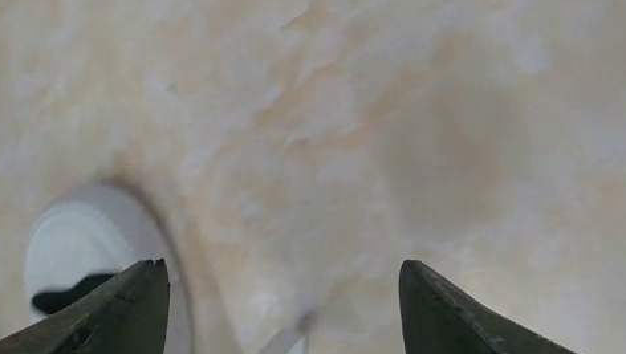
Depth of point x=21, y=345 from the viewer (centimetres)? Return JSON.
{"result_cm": 8.6}
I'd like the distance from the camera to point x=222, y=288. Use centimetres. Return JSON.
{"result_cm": 30.4}
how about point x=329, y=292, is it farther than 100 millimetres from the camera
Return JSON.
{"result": true}
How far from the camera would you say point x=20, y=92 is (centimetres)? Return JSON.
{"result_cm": 35.5}
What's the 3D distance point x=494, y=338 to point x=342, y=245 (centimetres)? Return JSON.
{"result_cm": 18.3}
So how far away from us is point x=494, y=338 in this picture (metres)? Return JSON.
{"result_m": 0.091}
